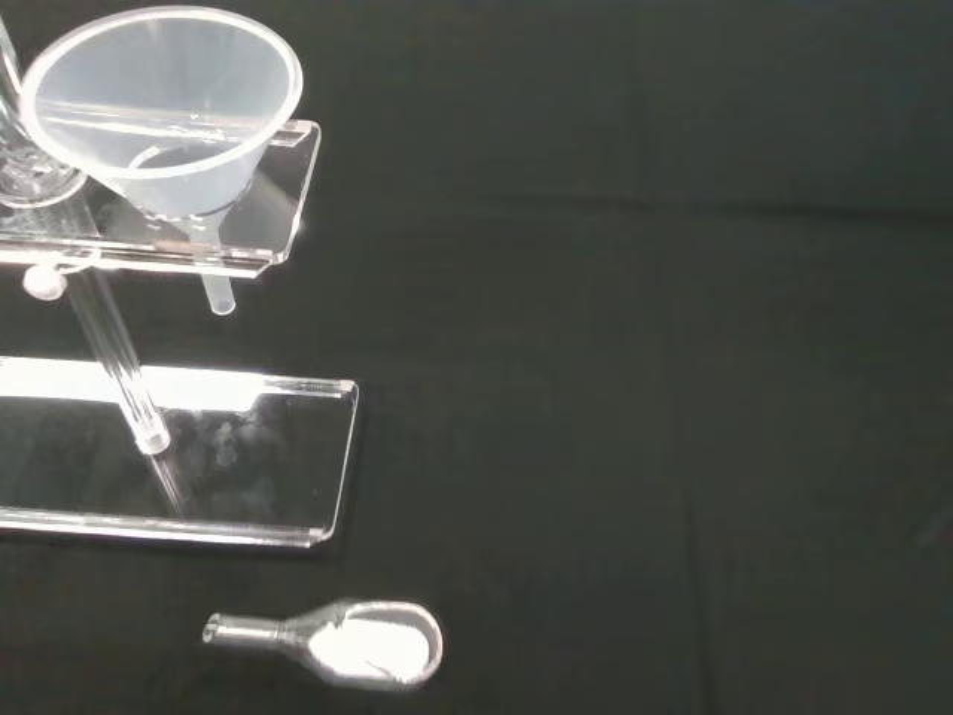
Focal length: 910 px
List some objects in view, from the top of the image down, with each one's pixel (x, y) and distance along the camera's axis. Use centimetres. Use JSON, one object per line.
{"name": "translucent plastic funnel", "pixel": [174, 110], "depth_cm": 33.5}
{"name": "clear acrylic stand", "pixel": [112, 446], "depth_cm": 47.8}

